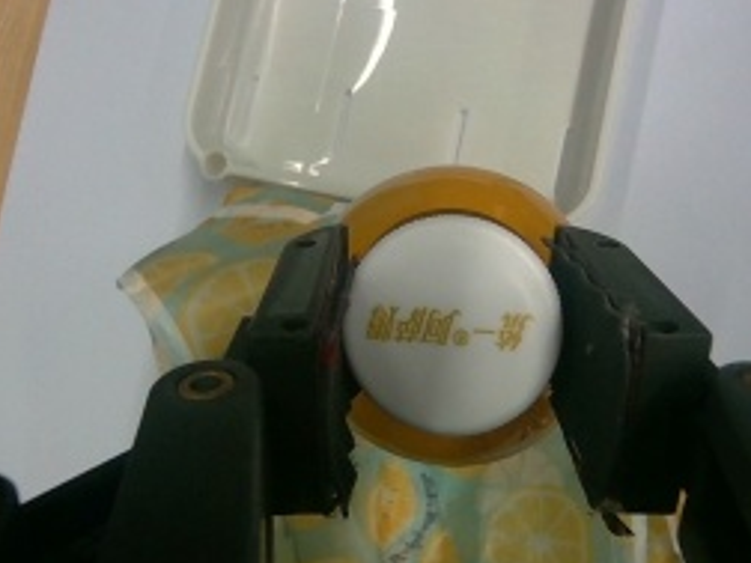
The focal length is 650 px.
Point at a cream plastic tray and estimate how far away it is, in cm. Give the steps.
Position in the image: (415, 28)
Edges: (209, 31), (611, 57)
Apparent span = √((611 − 209)² + (57 − 31)²) = 403 px
Real span ≈ 20.8 cm
Depth = focal length × real span ÷ apparent span = 650 × 20.8 ÷ 403 = 33.5 cm
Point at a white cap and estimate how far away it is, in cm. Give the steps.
Position in the image: (454, 311)
Edges: (451, 215), (451, 433)
Apparent span = 433 − 215 = 218 px
Real span ≈ 3.1 cm
Depth = focal length × real span ÷ apparent span = 650 × 3.1 ÷ 218 = 9.2 cm
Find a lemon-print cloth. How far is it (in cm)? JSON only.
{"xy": [481, 537], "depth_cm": 29.2}
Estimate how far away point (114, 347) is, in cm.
37.1
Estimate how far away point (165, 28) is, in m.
0.377
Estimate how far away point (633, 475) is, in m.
0.079
